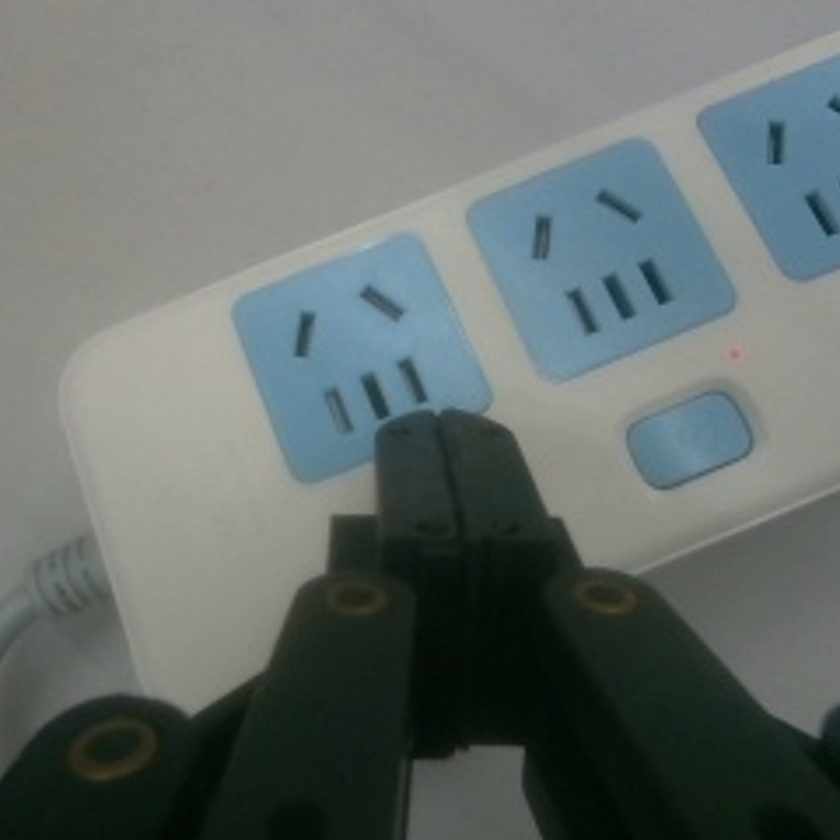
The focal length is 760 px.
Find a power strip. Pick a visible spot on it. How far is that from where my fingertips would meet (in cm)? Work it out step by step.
Where the fingertips would meet: at (429, 464), depth: about 11.2 cm
Power strip: at (771, 288), depth: about 11.9 cm
Ahead = object depth - fingertip depth = 11.9 - 11.2 = 0.7 cm
Right of the fingertips: about 5.4 cm
Down from the fingertips: about -2.7 cm
Distance = sqrt(ahead^2 + right^2 + down^2) = sqrt(0.7^2 + 5.4^2 + (-2.7)^2) = 6.1 cm
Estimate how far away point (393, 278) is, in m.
0.12
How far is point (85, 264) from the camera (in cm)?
16.3
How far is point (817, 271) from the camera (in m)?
0.12
